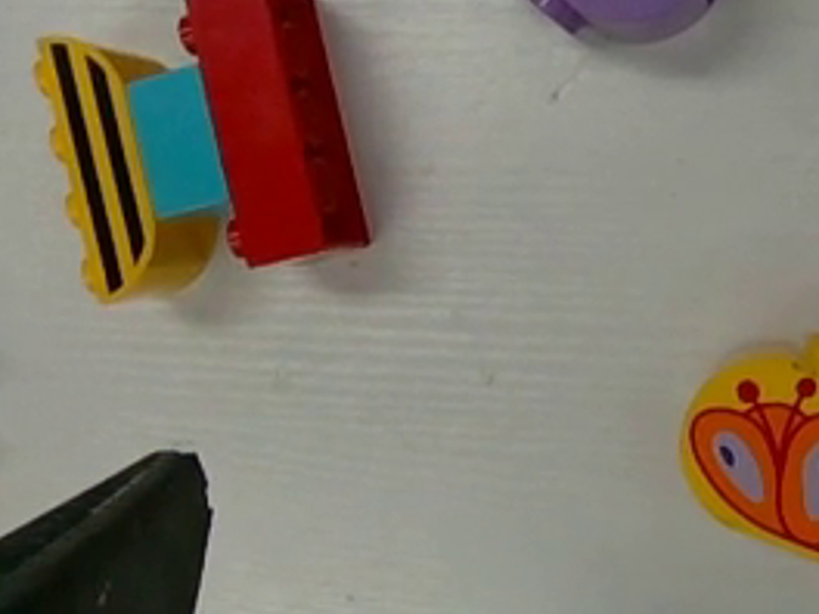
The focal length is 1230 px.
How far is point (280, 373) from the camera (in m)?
0.30
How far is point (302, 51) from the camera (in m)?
0.28
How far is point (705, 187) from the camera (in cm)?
27.9
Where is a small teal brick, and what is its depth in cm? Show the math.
Position in the image: (172, 113)
Edges: (161, 75), (193, 211)
Size in the image = sqrt((193 - 161)**2 + (211 - 75)**2) = 140 px
True size ~ 3.1 cm
Distance from the camera = focal length * true size / size in the image = 1230 * 3.1 / 140 = 27.2 cm
